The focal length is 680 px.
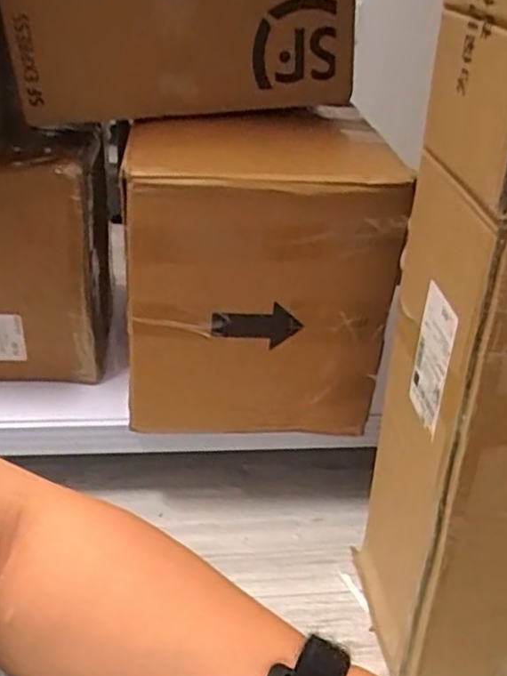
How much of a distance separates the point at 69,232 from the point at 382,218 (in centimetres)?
37.3

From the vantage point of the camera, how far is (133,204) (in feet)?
2.331

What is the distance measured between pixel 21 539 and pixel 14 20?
2.141 ft

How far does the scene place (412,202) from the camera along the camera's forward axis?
0.724m

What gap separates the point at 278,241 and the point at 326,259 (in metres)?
0.061

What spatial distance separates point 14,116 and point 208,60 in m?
0.251

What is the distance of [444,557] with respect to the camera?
2.084 ft

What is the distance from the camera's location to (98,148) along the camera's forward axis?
90.6 cm

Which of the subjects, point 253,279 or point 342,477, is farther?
point 342,477

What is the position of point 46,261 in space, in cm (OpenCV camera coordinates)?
(-25.8, -9.6, 84.8)

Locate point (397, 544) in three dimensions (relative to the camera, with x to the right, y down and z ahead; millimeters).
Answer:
(208, 300, 989)

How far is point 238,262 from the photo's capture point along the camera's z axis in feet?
2.437

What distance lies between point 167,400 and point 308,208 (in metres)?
0.295

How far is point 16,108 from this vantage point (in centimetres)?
79.5

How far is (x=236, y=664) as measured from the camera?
0.272 metres

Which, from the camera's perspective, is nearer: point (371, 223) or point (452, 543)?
point (452, 543)

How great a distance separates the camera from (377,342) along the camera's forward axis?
832 millimetres

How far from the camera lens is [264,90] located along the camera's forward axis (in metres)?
0.840

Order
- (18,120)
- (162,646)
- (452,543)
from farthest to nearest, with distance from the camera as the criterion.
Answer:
(18,120)
(452,543)
(162,646)

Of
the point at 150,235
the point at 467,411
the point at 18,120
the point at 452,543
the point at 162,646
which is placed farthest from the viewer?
the point at 18,120

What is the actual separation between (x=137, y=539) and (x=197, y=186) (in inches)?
18.57

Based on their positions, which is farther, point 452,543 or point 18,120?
point 18,120

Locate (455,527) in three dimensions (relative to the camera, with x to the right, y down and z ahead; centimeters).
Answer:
(18.0, 16.9, 60.9)
